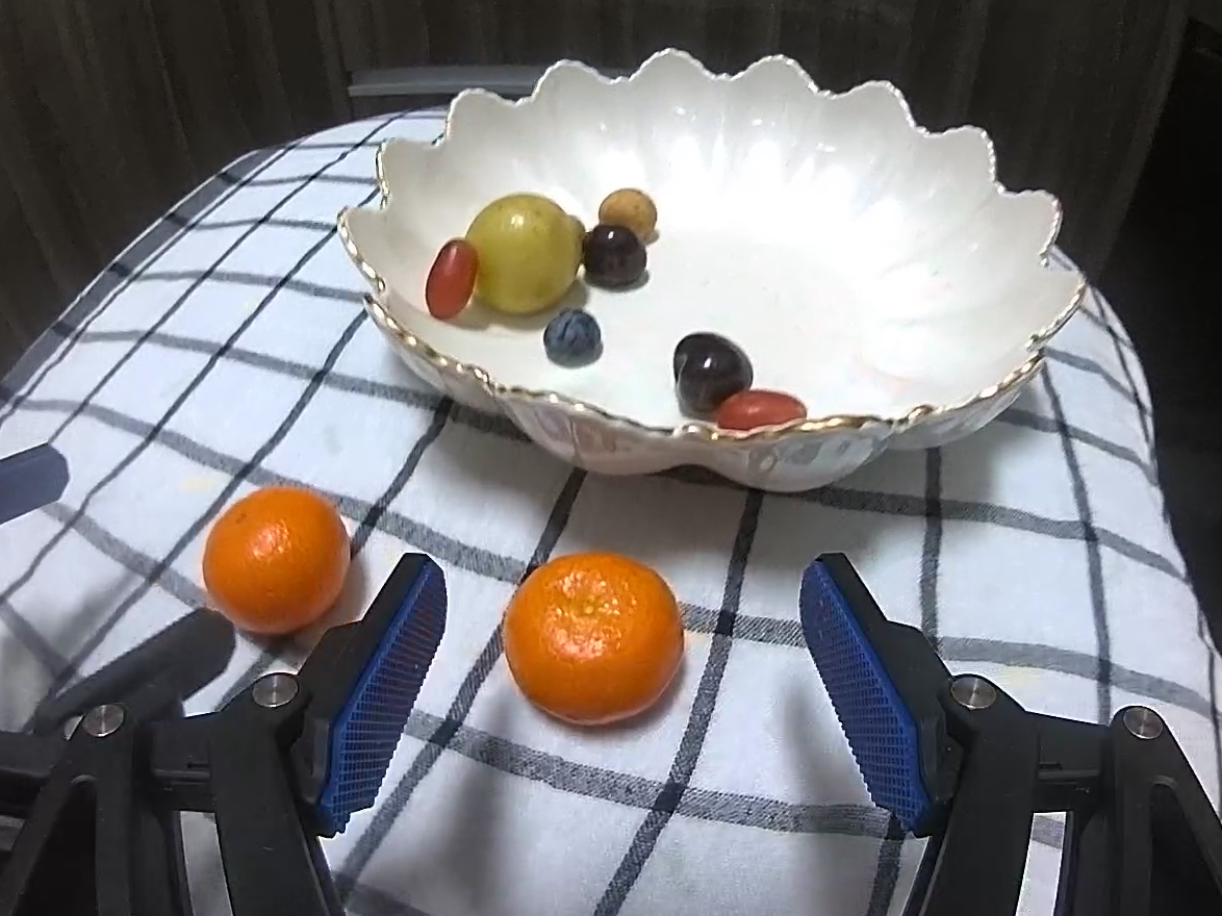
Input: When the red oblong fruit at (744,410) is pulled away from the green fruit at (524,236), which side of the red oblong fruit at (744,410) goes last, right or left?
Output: left
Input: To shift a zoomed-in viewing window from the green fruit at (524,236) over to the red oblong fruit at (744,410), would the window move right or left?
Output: right
